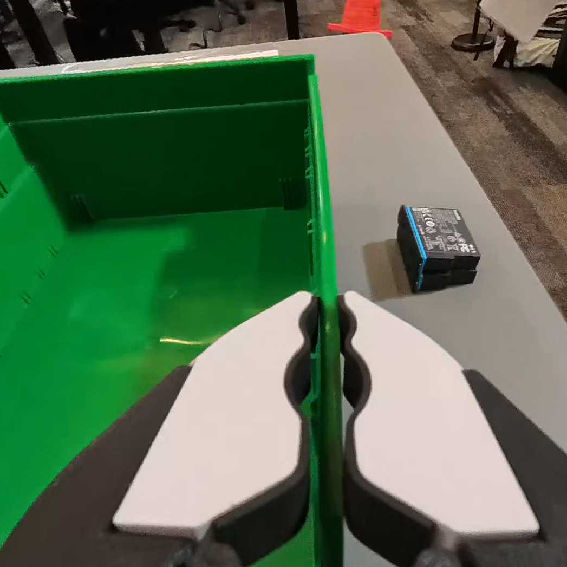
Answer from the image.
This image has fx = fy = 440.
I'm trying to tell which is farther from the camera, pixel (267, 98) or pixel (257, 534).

pixel (267, 98)

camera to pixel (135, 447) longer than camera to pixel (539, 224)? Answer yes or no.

no

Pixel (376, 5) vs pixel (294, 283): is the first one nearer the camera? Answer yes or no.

no

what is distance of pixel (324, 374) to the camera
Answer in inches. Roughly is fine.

5 inches

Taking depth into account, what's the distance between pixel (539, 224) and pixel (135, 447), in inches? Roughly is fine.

61 inches

